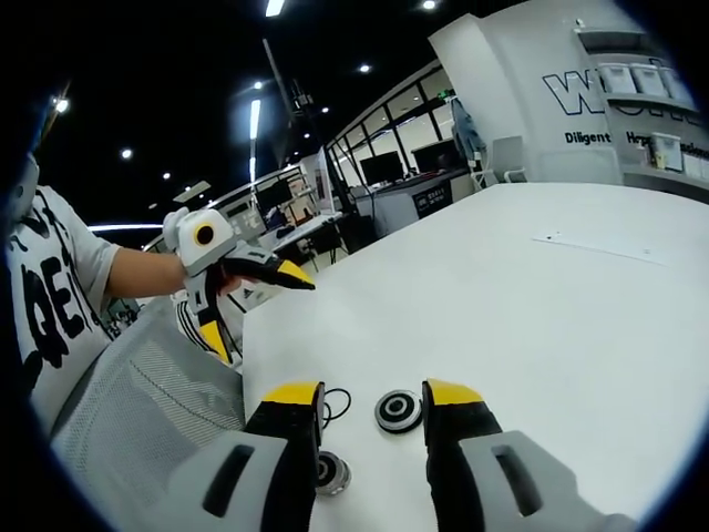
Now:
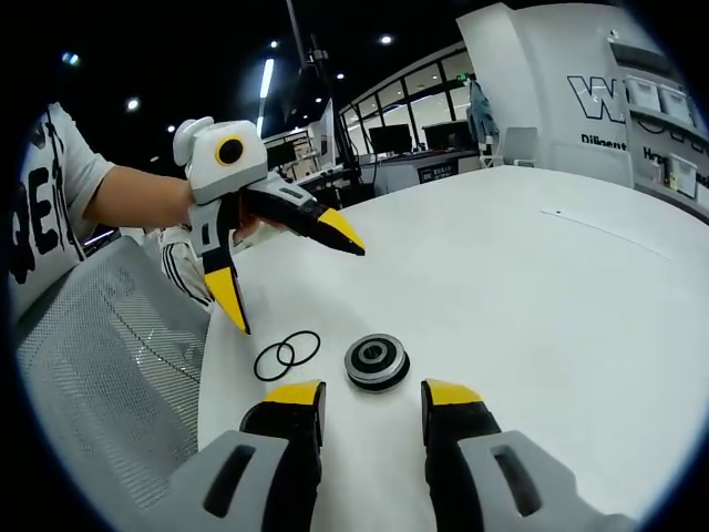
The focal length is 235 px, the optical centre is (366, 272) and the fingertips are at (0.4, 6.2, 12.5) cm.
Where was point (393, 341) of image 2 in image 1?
[411, 395]
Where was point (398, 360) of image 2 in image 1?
[416, 409]
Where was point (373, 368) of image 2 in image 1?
[398, 418]
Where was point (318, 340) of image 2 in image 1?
[349, 396]
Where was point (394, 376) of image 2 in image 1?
[414, 422]
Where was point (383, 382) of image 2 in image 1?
[406, 428]
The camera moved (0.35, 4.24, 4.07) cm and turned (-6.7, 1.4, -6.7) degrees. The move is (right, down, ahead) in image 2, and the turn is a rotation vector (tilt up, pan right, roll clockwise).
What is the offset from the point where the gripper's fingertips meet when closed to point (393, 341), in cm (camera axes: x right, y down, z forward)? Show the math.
Match in image 1: (411, 395)
Lens distortion: too large to triangulate
Estimated depth ≈ 15.9 cm
Right of the camera ≈ 1.9 cm
Down from the camera ≈ 4.9 cm
From the fingertips = (right, down, depth) − fingertips = (1.9, 4.9, 15.9) − (0.4, 6.2, 12.5) = (1.5, -1.3, 3.4) cm
If I closed now, would that point be between the fingertips? no
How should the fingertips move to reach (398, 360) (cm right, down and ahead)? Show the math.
Match in image 1: (416, 409)
Lens distortion: too large to triangulate
Estimated depth ≈ 14.6 cm
Right of the camera ≈ 2.1 cm
Down from the camera ≈ 5.8 cm
From the fingertips = (right, down, depth) − fingertips = (2.1, 5.8, 14.6) − (0.4, 6.2, 12.5) = (1.7, -0.4, 2.1) cm
If I closed now, would that point be between the fingertips? no
